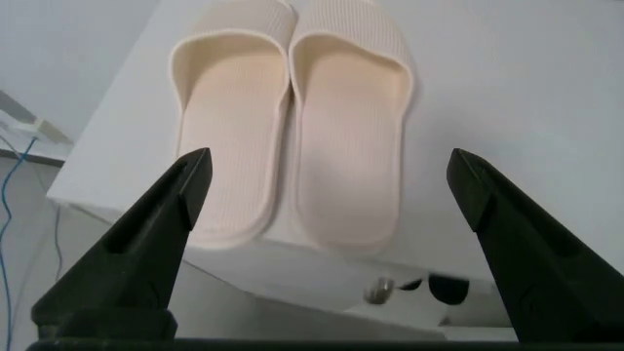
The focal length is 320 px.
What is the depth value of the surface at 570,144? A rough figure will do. Estimated at 27 centimeters.
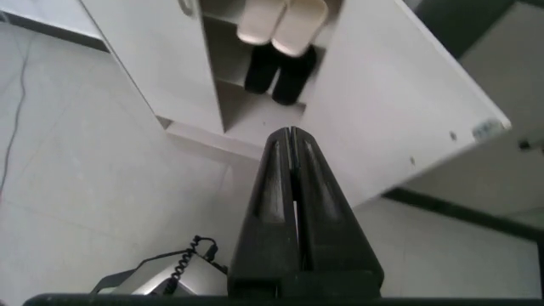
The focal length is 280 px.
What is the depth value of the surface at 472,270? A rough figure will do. Estimated at 108 centimeters.
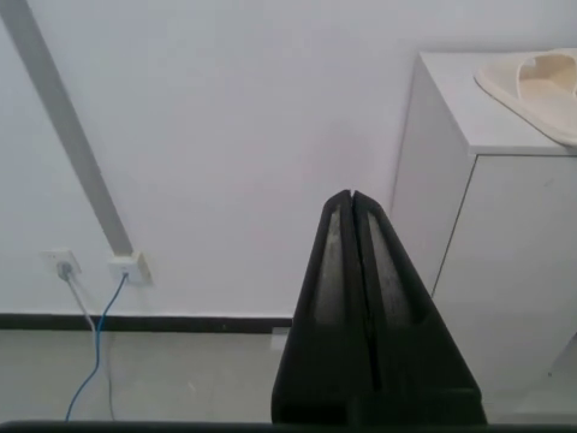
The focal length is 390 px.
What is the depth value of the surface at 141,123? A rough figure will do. Estimated at 75 centimeters.
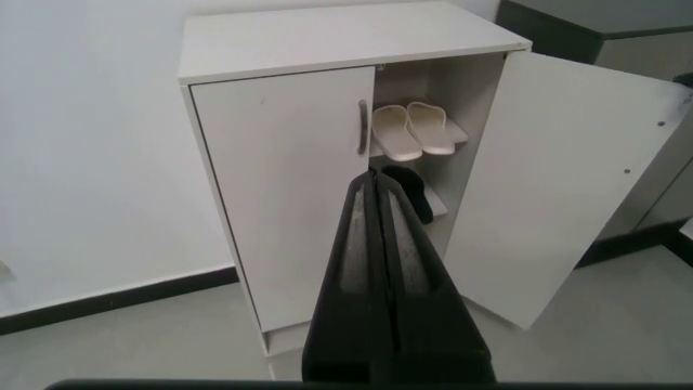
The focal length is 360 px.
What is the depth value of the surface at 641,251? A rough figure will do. Estimated at 139 centimeters.
